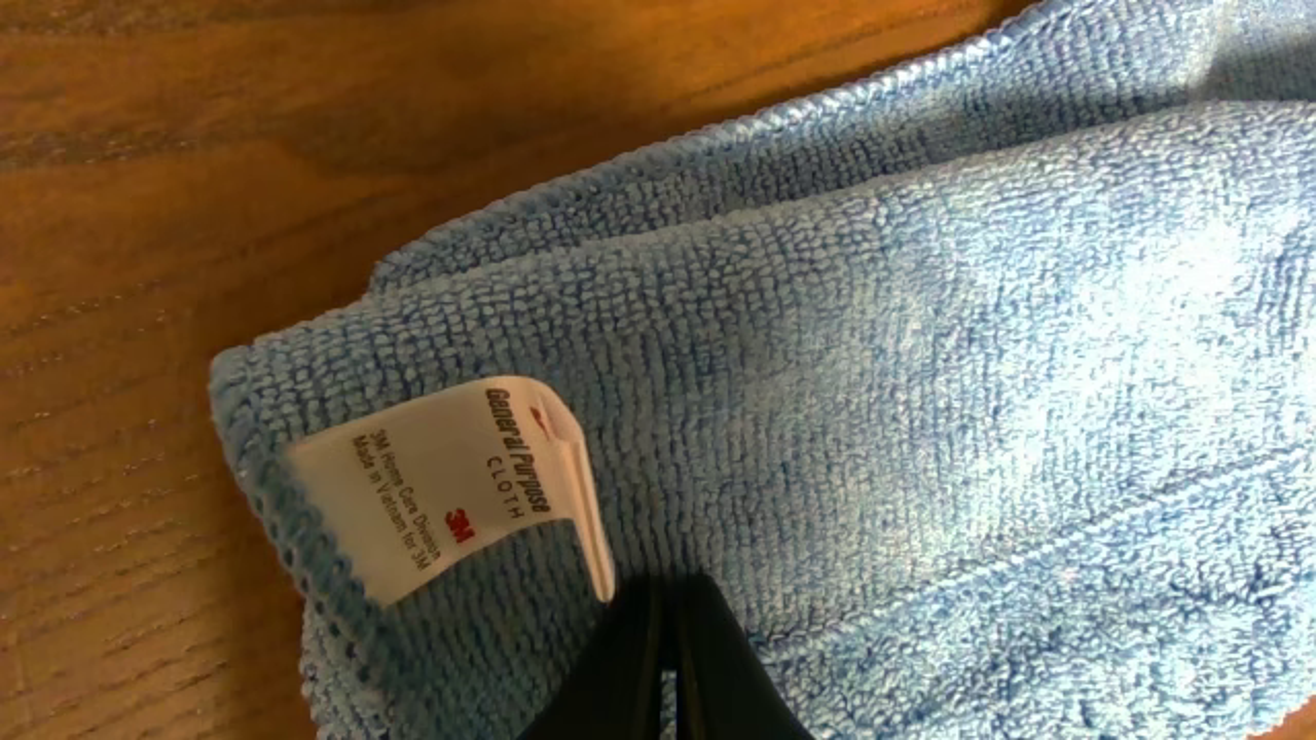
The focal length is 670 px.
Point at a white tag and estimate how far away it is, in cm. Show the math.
Position in the image: (449, 471)
Edge pixels: (336, 538), (591, 479)
Size in the image = sqrt((591 - 336)**2 + (538 - 479)**2) = 262 px
Physical size ~ 3.0 cm
Distance = focal length * physical size / size in the image = 670 * 3.0 / 262 = 7.7 cm
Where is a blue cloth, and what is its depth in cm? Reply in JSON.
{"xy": [911, 315], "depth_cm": 9.0}
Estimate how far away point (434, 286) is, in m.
0.08
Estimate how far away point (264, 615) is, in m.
0.09
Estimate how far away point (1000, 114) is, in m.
0.10
